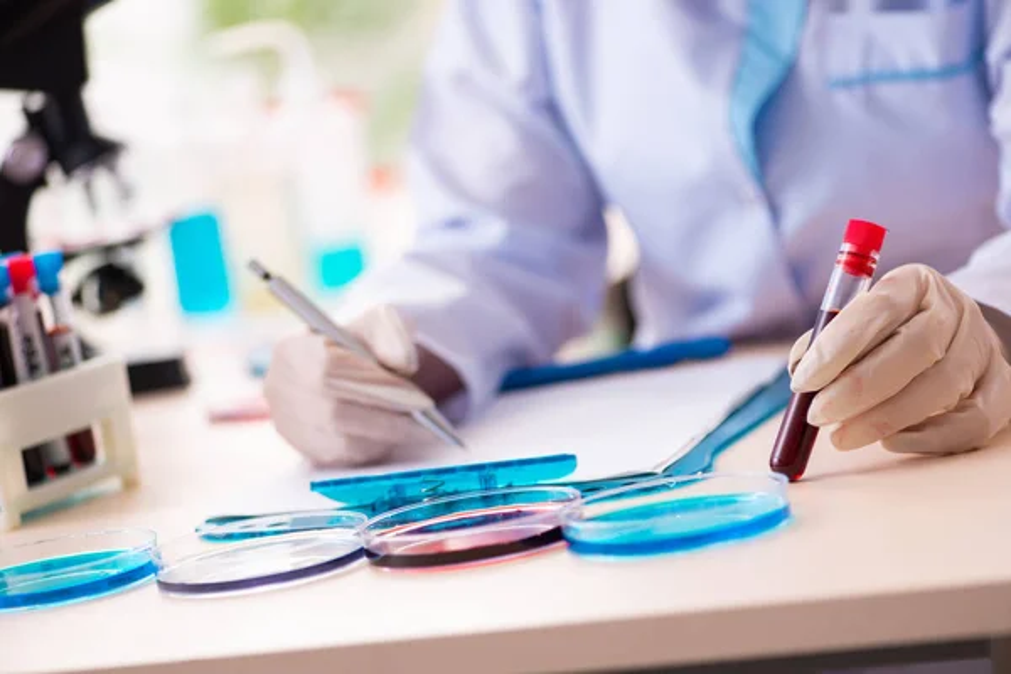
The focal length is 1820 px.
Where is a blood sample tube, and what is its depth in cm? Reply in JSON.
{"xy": [833, 302], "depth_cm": 71.0}
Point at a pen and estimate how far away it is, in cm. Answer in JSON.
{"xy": [347, 344], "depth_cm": 84.3}
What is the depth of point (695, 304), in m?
1.112
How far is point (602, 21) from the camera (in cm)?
107.1
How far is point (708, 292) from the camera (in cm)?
108.9
